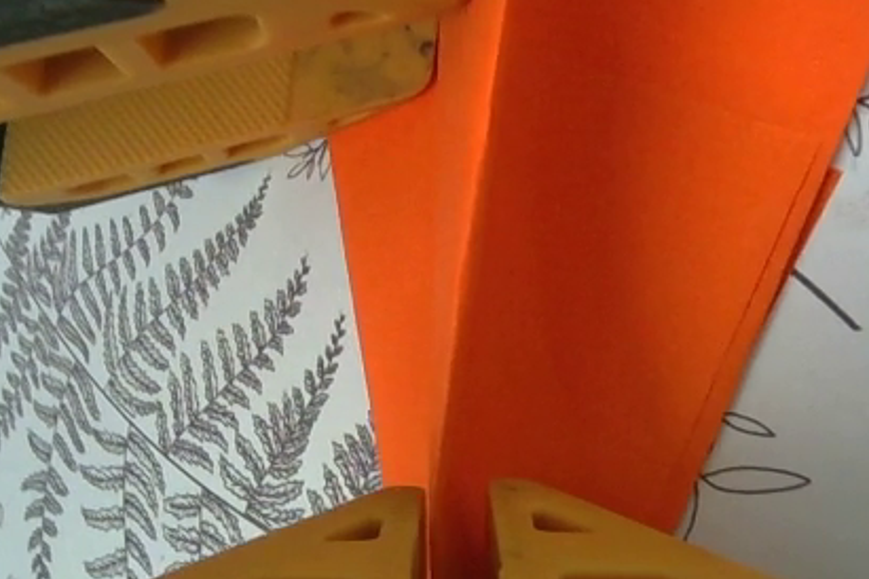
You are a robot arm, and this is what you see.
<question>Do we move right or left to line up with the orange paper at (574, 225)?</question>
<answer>right</answer>
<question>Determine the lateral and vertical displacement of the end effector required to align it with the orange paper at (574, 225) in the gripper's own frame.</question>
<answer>1.3 cm to the right and 3.0 cm up</answer>
